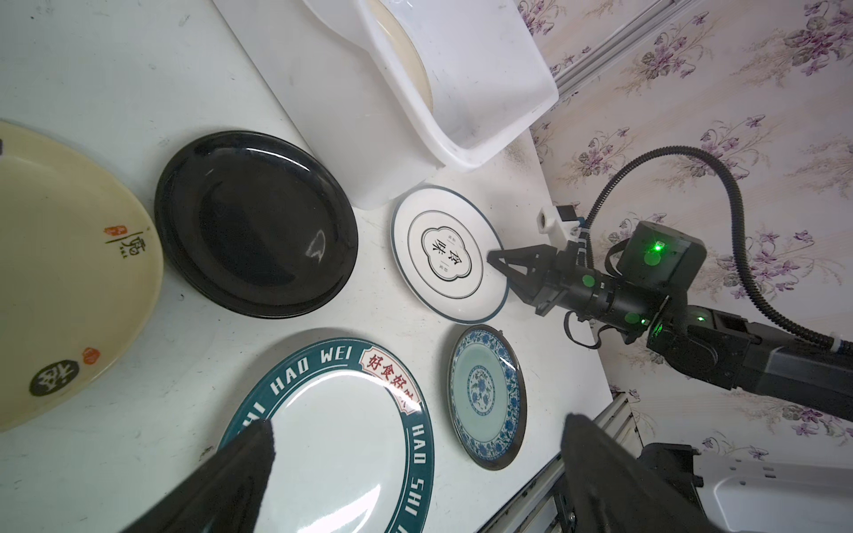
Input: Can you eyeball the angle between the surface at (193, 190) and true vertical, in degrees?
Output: 69°
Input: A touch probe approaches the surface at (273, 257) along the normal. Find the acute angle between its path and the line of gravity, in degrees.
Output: 2°
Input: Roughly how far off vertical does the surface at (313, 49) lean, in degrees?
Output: 8°
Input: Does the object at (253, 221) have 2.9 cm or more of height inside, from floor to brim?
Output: No
